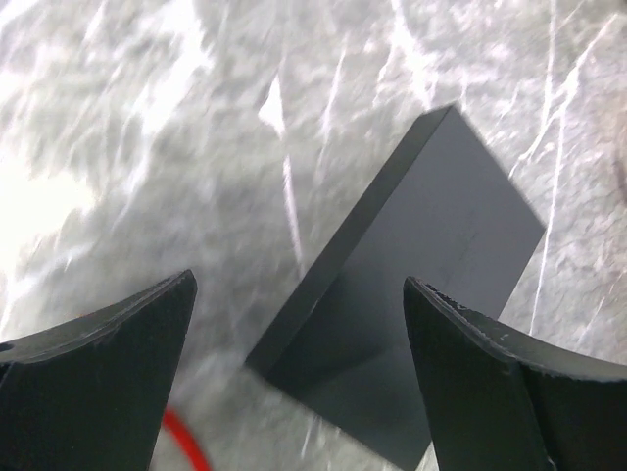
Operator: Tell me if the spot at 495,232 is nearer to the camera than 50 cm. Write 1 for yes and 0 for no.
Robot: 1
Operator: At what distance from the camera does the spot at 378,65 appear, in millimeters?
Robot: 198 mm
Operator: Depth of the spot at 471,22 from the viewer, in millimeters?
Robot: 226 mm
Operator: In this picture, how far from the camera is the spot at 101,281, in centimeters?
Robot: 15 cm
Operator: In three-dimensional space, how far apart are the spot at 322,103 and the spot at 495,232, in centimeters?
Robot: 11 cm
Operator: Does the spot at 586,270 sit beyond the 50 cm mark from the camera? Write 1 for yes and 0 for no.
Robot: 0
